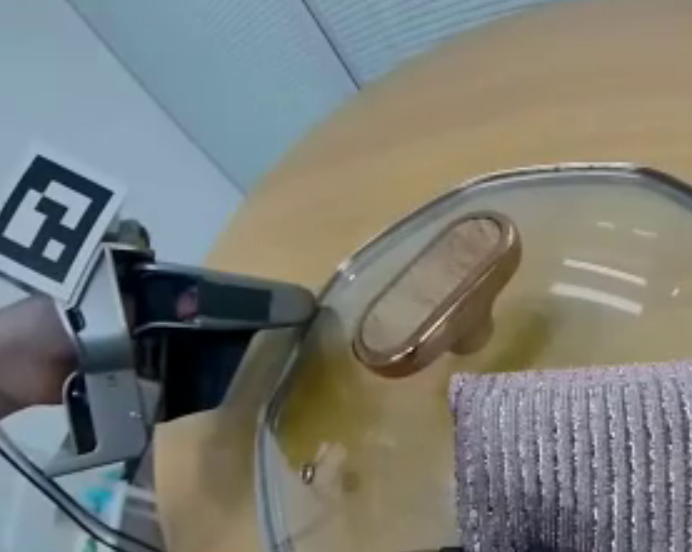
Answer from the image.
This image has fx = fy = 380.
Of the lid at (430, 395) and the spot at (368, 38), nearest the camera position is the lid at (430, 395).
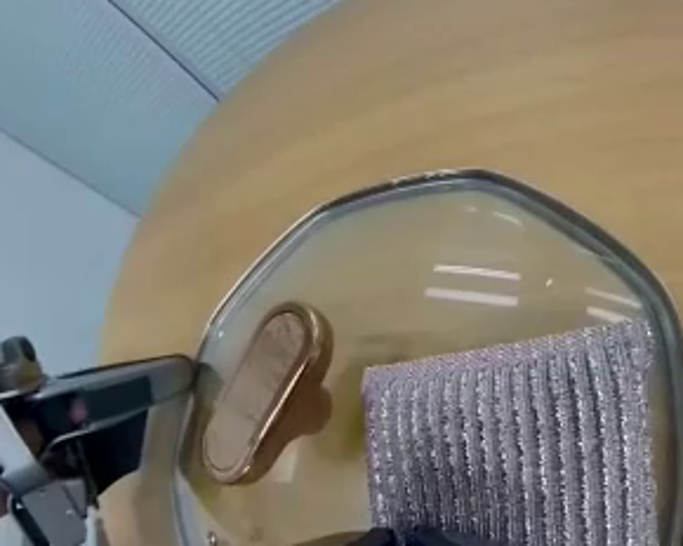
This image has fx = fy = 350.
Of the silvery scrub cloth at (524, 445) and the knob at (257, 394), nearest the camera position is the silvery scrub cloth.
